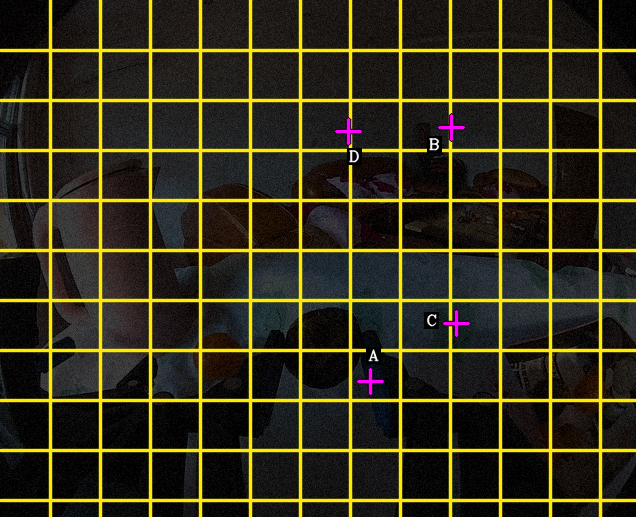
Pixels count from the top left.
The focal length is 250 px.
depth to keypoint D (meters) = 2.76
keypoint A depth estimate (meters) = 0.09
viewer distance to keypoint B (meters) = 3.25
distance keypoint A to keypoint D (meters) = 3.28
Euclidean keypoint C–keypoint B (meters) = 4.56
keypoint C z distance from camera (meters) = 0.20
